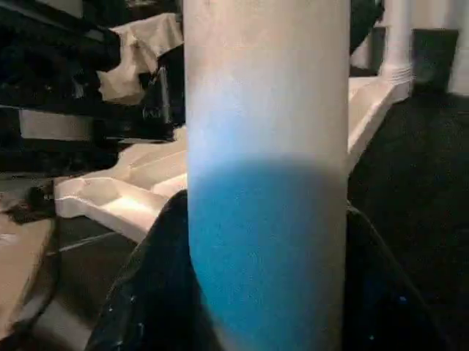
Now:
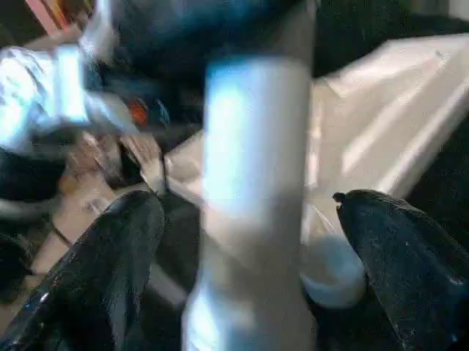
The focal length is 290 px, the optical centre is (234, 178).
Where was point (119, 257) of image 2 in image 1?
on the gripper
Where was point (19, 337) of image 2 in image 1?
on the gripper
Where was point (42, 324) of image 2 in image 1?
on the gripper
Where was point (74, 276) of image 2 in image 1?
on the gripper
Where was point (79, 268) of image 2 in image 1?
on the gripper
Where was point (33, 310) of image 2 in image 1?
on the gripper
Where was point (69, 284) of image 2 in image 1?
on the gripper
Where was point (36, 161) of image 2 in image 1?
out of view
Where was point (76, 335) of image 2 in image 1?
on the gripper
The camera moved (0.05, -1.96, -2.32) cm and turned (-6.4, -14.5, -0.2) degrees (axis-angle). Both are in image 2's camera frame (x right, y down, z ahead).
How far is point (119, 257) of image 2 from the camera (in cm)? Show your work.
Match in image 1: it moves with the camera, so can't triangulate
Depth ≈ 7.0 cm
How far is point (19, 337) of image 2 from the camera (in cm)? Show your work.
Match in image 1: it moves with the camera, so can't triangulate
Depth ≈ 4.8 cm
